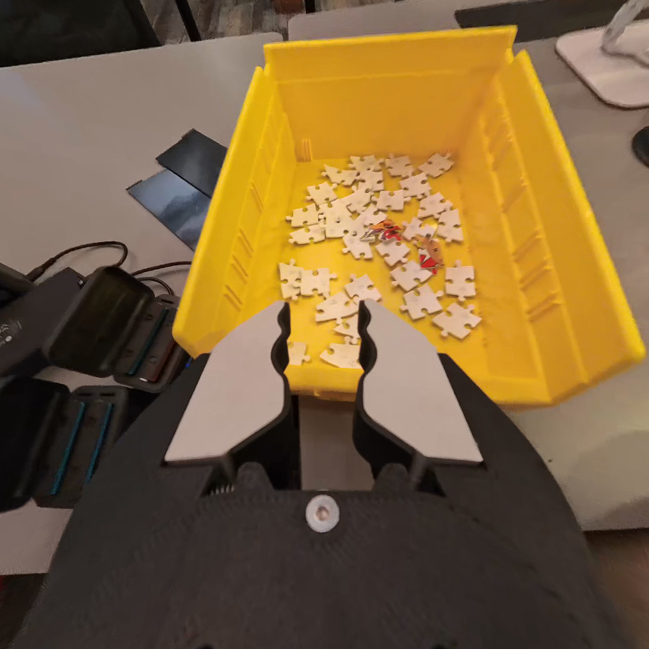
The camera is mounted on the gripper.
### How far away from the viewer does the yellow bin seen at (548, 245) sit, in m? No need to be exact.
0.17

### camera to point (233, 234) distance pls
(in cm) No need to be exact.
19

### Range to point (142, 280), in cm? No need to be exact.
28

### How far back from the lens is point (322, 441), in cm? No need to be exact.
21

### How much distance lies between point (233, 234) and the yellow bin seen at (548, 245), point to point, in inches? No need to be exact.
8

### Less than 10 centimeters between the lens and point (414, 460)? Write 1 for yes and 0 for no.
1

